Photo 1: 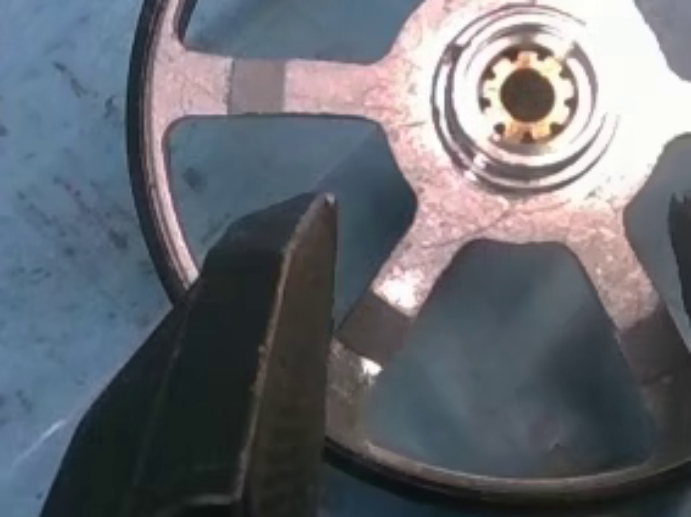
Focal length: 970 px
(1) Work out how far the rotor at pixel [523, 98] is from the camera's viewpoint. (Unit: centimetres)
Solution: It's about 10.4 cm away.
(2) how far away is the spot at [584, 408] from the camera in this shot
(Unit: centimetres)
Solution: That's 10.8 cm.
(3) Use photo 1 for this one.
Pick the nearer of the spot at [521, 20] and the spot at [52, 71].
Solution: Going with the spot at [521, 20].
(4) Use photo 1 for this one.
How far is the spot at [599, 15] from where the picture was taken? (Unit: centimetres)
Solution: 10.2 cm or so.
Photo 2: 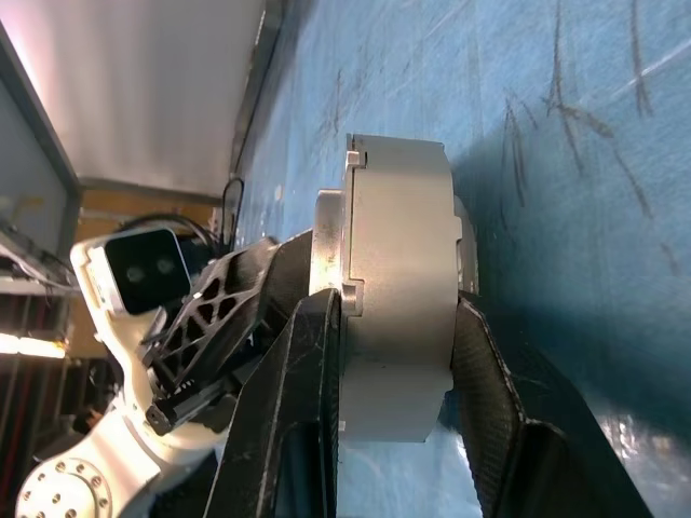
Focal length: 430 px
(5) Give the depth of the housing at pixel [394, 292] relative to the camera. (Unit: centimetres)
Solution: Around 8.9 cm.
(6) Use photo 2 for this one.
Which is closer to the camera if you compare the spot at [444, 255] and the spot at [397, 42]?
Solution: The spot at [444, 255] is closest.
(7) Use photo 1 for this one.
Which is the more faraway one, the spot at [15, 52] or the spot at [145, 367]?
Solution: Probably the spot at [15, 52].
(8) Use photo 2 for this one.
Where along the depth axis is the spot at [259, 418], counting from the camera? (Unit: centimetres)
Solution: That's 6.3 cm.
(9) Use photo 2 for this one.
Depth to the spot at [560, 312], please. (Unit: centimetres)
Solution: It's 10.2 cm away.
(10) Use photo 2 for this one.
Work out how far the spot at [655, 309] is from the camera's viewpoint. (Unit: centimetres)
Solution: The spot at [655, 309] sits about 8.3 cm away.
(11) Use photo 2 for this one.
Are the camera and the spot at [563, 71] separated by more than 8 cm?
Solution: Yes.
